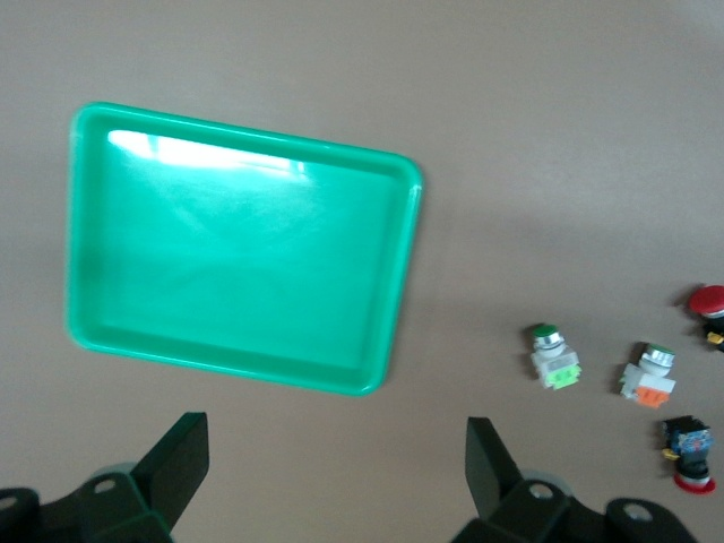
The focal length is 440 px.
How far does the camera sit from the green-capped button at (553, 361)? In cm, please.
45.8cm
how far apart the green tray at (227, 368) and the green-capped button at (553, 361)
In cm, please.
34.4cm
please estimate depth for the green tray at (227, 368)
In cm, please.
46.5cm
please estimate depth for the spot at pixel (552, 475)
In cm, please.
51.9cm
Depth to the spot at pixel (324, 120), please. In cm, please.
43.3cm
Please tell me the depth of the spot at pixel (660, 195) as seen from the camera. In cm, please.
44.8cm
